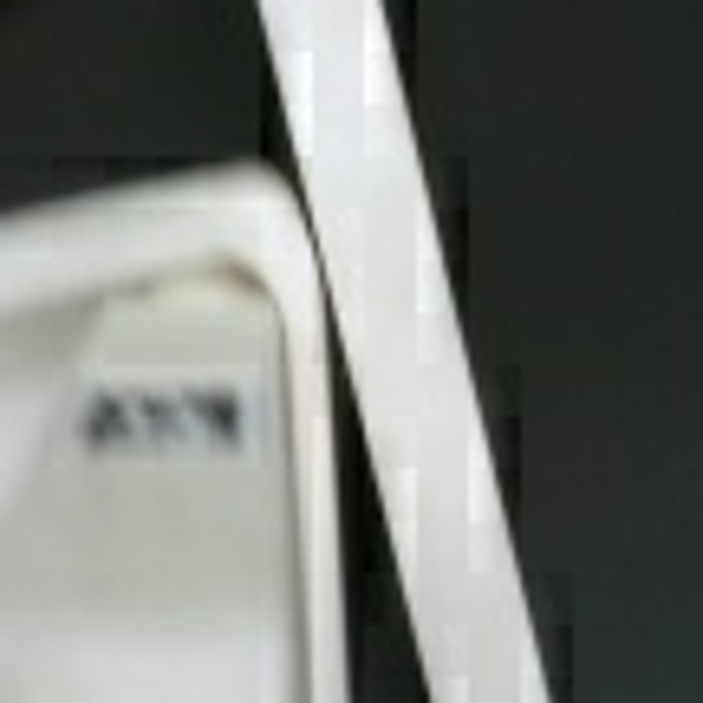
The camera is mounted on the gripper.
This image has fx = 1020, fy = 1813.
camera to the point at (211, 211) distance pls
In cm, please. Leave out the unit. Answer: 20.0
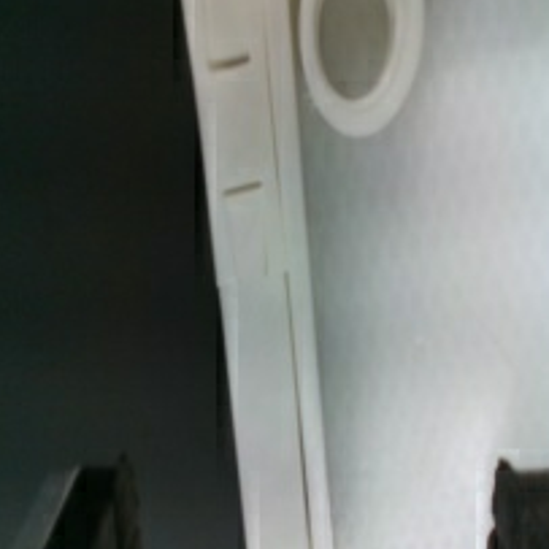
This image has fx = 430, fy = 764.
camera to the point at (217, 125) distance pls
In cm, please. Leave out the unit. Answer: 12.6
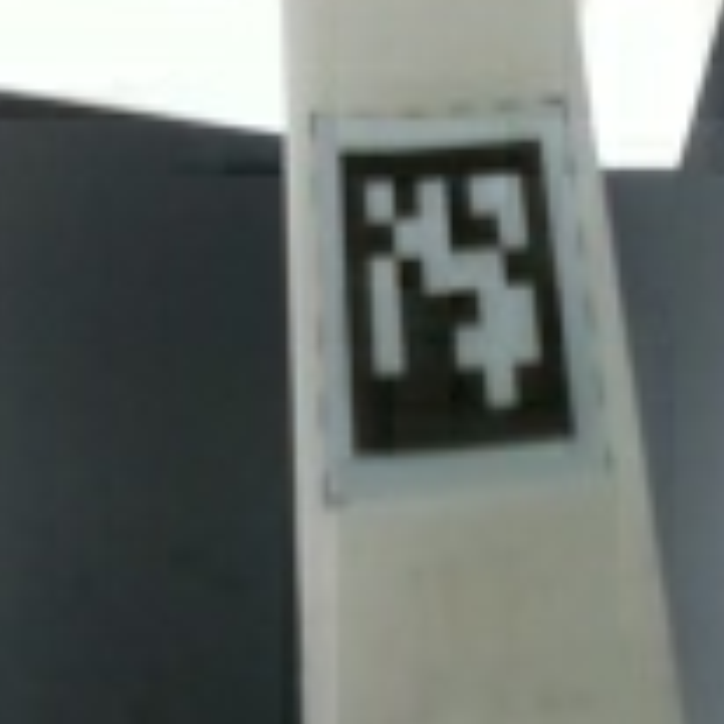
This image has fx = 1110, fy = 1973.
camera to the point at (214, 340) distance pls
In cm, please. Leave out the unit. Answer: 27.5
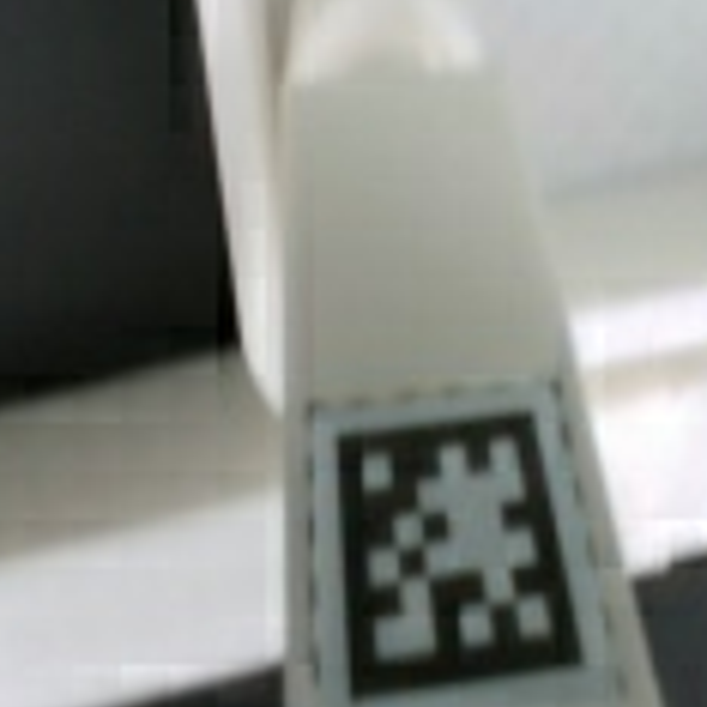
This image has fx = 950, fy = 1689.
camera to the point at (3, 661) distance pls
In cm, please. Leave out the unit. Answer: 17.0
